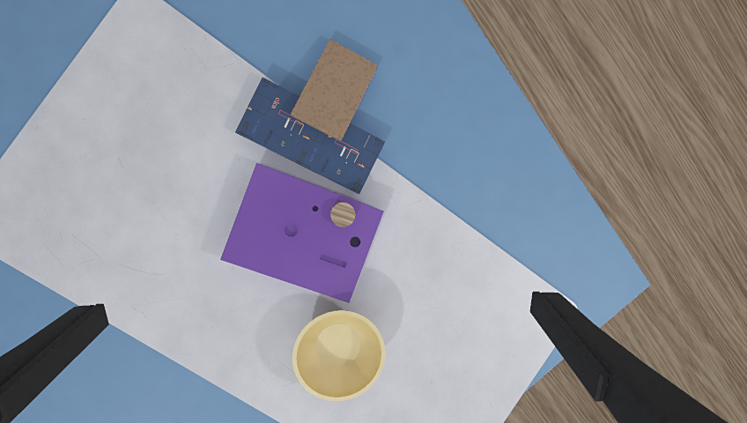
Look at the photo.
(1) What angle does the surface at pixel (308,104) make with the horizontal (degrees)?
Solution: approx. 9 deg
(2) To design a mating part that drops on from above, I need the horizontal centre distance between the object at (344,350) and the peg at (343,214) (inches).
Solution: approx. 5.2 in
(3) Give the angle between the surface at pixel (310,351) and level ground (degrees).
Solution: approx. 44 deg
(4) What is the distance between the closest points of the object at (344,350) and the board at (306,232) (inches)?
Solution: approx. 0.3 in
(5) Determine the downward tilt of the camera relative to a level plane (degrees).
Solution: approx. 81 deg
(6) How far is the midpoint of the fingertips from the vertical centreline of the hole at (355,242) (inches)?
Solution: approx. 1.7 in
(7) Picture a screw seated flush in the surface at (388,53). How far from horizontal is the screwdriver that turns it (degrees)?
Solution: approx. 90 deg
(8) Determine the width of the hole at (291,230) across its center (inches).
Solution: approx. 0.5 in
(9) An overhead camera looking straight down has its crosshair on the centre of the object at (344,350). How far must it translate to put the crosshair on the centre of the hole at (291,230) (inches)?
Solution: approx. 4.9 in
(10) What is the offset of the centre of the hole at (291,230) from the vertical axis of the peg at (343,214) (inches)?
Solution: approx. 2.0 in
